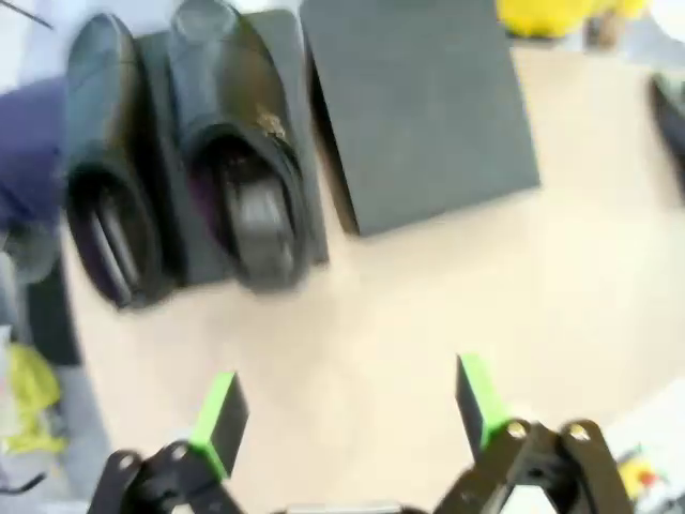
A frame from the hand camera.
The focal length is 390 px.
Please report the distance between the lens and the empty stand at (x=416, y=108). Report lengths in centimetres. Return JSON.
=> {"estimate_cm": 34.1}
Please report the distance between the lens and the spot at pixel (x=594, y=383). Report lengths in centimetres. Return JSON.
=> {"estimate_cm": 45.4}
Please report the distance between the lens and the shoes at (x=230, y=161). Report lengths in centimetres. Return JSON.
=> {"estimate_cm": 24.0}
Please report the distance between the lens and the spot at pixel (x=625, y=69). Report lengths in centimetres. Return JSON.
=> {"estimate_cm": 49.9}
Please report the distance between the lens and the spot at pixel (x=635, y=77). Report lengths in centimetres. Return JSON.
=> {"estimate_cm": 50.1}
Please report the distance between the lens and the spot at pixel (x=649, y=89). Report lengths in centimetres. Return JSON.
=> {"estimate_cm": 50.5}
